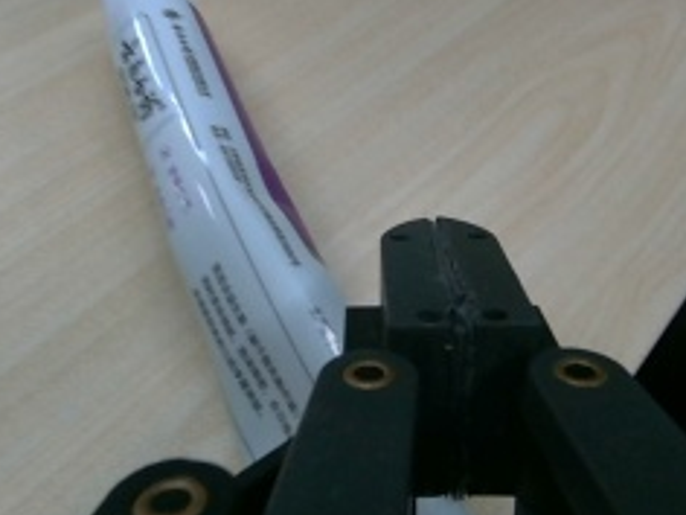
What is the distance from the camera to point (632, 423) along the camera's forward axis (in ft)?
0.20

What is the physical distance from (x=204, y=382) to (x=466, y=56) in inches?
5.64

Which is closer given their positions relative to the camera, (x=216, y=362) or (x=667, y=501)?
(x=667, y=501)

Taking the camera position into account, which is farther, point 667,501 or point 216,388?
point 216,388

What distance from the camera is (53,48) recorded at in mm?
216

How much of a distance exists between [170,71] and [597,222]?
0.415 feet

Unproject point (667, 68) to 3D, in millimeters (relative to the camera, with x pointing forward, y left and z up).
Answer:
(219, -118, 69)

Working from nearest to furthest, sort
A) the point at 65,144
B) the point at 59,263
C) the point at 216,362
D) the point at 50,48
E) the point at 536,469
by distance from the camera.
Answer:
the point at 536,469
the point at 216,362
the point at 59,263
the point at 65,144
the point at 50,48

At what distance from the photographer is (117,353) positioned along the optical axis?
0.15 meters

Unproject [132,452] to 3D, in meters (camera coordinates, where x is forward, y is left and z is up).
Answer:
(0.142, 0.045, -0.042)

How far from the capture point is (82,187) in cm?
18.3

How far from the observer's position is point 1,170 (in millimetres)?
186

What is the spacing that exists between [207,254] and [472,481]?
8.0 cm

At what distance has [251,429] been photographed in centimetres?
13.2

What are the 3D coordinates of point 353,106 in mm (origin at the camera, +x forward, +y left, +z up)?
(204, -4, 49)

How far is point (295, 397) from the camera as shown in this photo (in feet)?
0.41

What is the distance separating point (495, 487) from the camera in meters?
0.08

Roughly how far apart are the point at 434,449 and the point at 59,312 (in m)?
0.12

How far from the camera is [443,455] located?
8.0cm

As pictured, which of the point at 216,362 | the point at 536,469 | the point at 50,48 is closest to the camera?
the point at 536,469

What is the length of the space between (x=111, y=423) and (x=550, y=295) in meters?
0.11

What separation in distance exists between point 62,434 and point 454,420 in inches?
4.01

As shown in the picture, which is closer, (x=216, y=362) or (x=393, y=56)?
(x=216, y=362)
